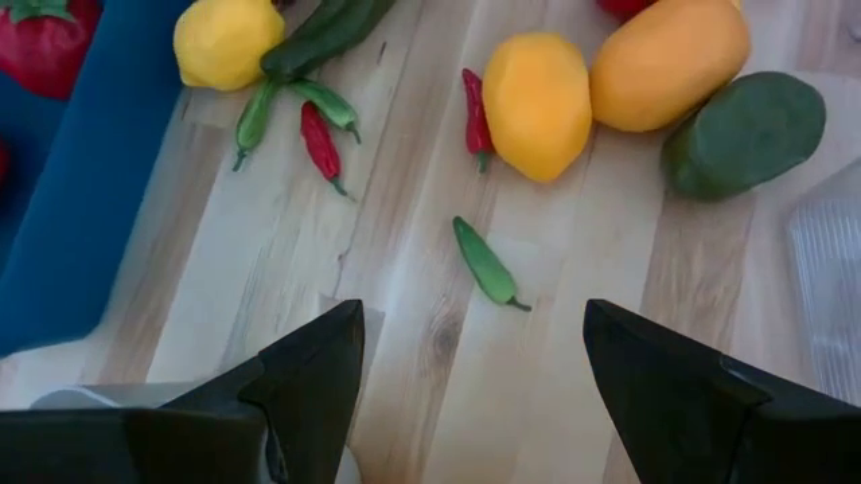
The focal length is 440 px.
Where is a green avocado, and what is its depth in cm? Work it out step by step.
Location: (740, 135)
Edges: (719, 89), (765, 181)
Size in pixels = √((765 - 719)² + (181 - 89)²) = 103 px
Real size ≈ 4.8 cm
Distance = focal length · real size / size in pixels = 440 · 4.8 / 103 = 20.5 cm
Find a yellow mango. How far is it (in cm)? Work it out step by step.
Location: (536, 104)
Edges: (529, 32), (545, 182)
Size in pixels = √((545 - 529)² + (182 - 32)²) = 151 px
Real size ≈ 7.5 cm
Distance = focal length · real size / size in pixels = 440 · 7.5 / 151 = 21.9 cm
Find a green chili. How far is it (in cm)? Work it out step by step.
Location: (486, 262)
Edges: (453, 218), (511, 305)
Size in pixels = √((511 - 453)² + (305 - 218)²) = 105 px
Real size ≈ 5.8 cm
Distance = focal length · real size / size in pixels = 440 · 5.8 / 105 = 24.3 cm
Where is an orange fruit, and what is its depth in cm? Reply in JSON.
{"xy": [667, 61], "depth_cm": 19.9}
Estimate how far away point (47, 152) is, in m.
0.293
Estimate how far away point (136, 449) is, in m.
0.037
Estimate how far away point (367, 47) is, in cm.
27.6
